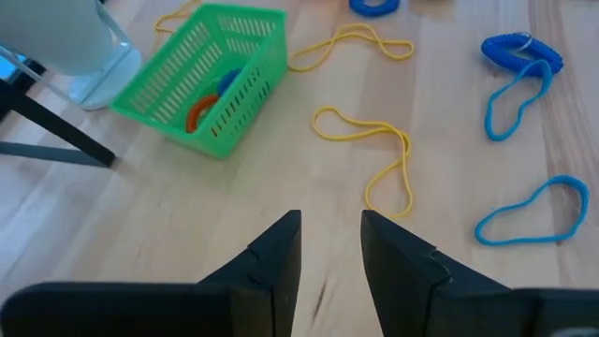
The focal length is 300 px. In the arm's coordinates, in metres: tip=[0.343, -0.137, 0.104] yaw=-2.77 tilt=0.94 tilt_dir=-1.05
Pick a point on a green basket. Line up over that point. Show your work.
Green basket: pixel (207, 80)
Where the gripper would land: (351, 289)
Offset right in the picture ≈ -0.140 m
Offset up in the picture ≈ 0.230 m
Picture right, in the arm's axes = (cos(yaw), sin(yaw)) = (cos(-2.77), sin(-2.77)) = (-0.932, -0.363)
Picture up, in the arm's axes = (-sin(yaw), cos(yaw)) = (0.363, -0.932)
Move = offset right × picture right + offset up × picture up = -0.140 × (-0.932, -0.363) + 0.230 × (0.363, -0.932) = (0.214, -0.164) m
Goal = tip + move = (0.343, -0.137) + (0.214, -0.164) = (0.557, -0.301) m
Distance to move = √(0.214² + (-0.164)²) = 0.270 m
Already lined up (within 0.02 m)? 0.270 ≥ 0.02, so no
